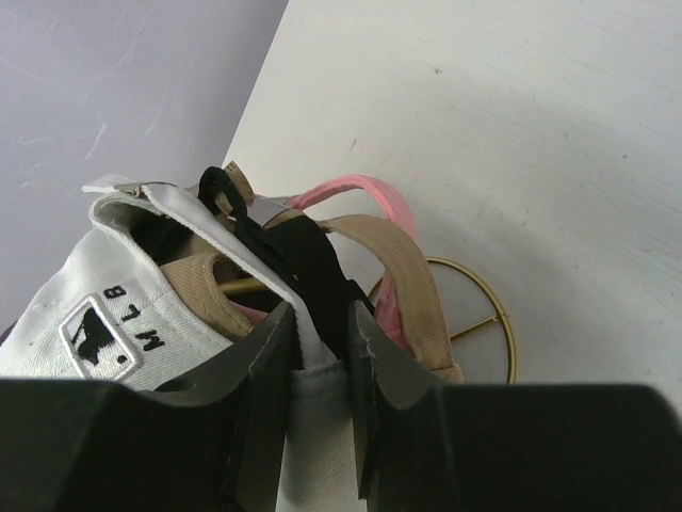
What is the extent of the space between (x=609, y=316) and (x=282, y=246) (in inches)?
7.94

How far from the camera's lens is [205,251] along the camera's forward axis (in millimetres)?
150

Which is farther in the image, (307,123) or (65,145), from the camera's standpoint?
(65,145)

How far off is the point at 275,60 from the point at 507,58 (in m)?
0.309

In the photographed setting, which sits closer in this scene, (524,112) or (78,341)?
(78,341)

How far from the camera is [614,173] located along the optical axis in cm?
23.9

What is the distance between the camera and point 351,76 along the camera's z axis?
1.326ft

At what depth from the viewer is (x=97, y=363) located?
0.126 m

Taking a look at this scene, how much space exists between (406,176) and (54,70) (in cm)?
41.6

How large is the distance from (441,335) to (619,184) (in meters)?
0.169

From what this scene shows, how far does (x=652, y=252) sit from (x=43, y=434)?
0.896 ft

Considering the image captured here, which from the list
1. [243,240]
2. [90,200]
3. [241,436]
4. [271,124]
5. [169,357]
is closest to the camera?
[241,436]

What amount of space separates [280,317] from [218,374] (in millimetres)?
42

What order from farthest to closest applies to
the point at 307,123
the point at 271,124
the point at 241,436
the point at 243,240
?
the point at 271,124 > the point at 307,123 > the point at 243,240 > the point at 241,436

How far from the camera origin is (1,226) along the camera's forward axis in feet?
1.750

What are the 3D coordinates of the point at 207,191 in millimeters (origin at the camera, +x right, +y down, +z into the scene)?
(-58, -30, 179)

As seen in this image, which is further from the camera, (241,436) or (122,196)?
(122,196)

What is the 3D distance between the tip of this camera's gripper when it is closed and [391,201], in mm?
52

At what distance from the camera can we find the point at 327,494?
128 mm

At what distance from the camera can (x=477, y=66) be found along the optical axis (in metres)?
0.306

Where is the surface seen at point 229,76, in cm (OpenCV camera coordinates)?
(-15.3, -25.5, 56.8)

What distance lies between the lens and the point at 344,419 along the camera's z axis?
0.421 feet

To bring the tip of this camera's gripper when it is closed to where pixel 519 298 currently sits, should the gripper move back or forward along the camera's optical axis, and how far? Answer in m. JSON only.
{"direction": "forward", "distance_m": 0.126}

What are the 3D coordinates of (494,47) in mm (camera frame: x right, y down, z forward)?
(110, -154, 297)

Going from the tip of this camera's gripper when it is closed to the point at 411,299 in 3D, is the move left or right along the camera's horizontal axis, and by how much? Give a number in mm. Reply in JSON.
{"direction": "right", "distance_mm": 31}

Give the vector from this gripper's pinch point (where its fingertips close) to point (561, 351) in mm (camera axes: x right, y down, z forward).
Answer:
(142, 38, 106)

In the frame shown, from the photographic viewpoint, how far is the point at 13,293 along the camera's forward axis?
599 millimetres
